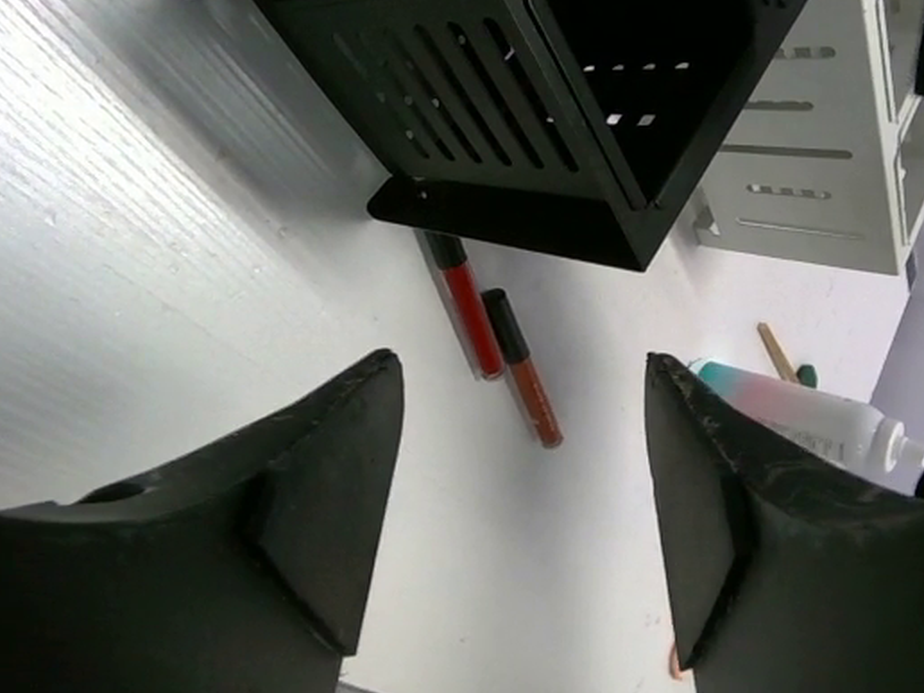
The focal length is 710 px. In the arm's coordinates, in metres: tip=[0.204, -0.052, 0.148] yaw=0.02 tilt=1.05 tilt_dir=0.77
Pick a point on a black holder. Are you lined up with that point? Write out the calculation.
Black holder: pixel (547, 56)
Going straight down, the gripper lands at: (206, 273)
Gap right in the picture ≈ 0.018 m
Gap up in the picture ≈ 0.065 m
Picture right, in the arm's axes = (cos(yaw), sin(yaw)) = (cos(0.02), sin(0.02)) = (1.000, 0.020)
Picture up, in the arm's axes = (-sin(yaw), cos(yaw)) = (-0.020, 1.000)
Move = gap right · picture right + gap up · picture up = 0.018 · (1.000, 0.020) + 0.065 · (-0.020, 1.000) = (0.017, 0.065) m
Target = tip + move = (0.204, -0.052) + (0.017, 0.065) = (0.221, 0.013) m
Length of the move = √(0.017² + 0.065²) = 0.067 m
Lined up (within 0.02 m)? 0.067 ≥ 0.02, so no
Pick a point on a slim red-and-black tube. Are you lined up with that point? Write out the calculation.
Slim red-and-black tube: pixel (450, 258)
Going straight down, the gripper lands at: (206, 273)
Gap right in the picture ≈ 0.098 m
Gap up in the picture ≈ -0.009 m (as if seen from straight overhead; perspective puts the point's pixel above the landing spot)
Picture right, in the arm's axes = (cos(yaw), sin(yaw)) = (cos(0.02), sin(0.02)) = (1.000, 0.020)
Picture up, in the arm's axes = (-sin(yaw), cos(yaw)) = (-0.020, 1.000)
Move = gap right · picture right + gap up · picture up = 0.098 · (1.000, 0.020) + (-0.009) · (-0.020, 1.000) = (0.098, -0.007) m
Target = tip + move = (0.204, -0.052) + (0.098, -0.007) = (0.302, -0.059) m
Length of the move = √(0.098² + (-0.007)²) = 0.098 m
Lined up (within 0.02 m)? 0.098 ≥ 0.02, so no
